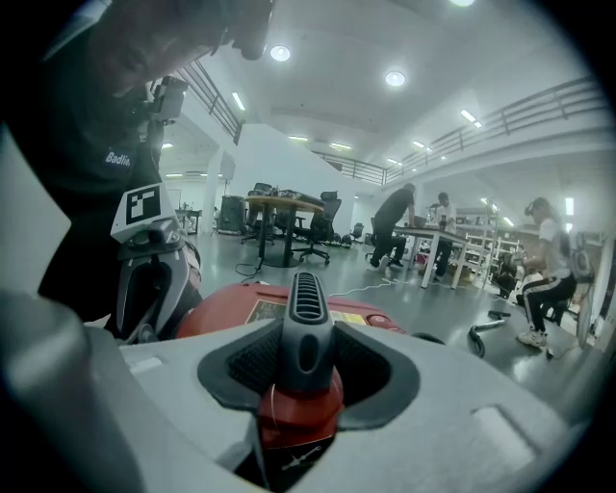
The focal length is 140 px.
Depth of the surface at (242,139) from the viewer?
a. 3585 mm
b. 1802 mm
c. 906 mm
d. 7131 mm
a.
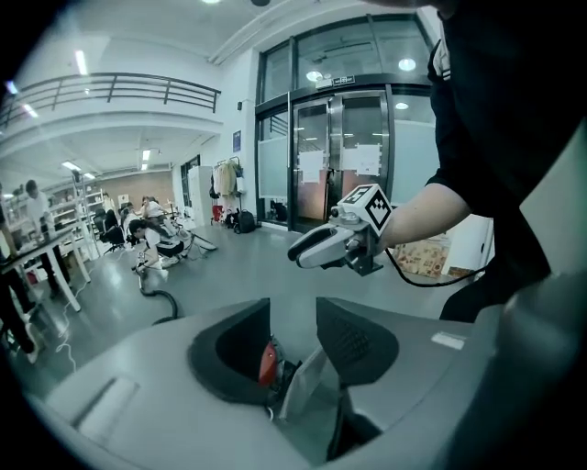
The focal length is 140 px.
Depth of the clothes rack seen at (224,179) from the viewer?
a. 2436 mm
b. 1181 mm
a.
